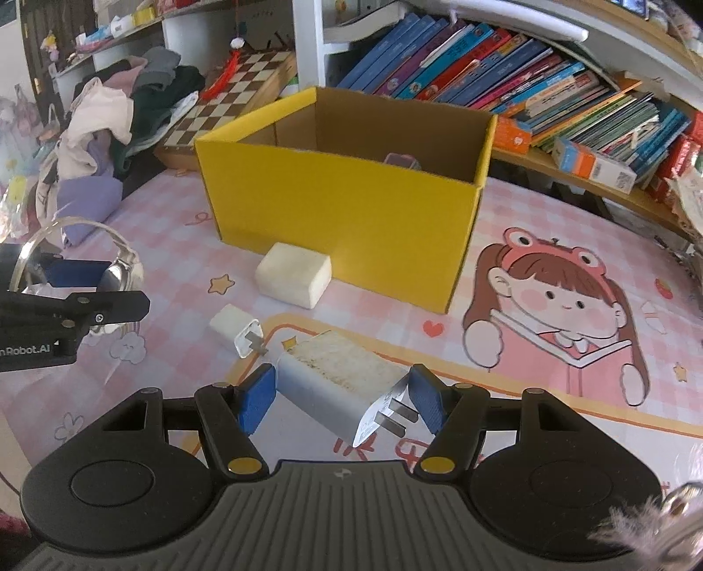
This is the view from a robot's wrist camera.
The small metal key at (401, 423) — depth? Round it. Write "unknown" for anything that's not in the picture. unknown
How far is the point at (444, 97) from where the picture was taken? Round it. approx. 45 cm
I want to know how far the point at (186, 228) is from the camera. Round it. approx. 36 cm
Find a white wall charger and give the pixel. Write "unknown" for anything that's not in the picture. (341, 384)
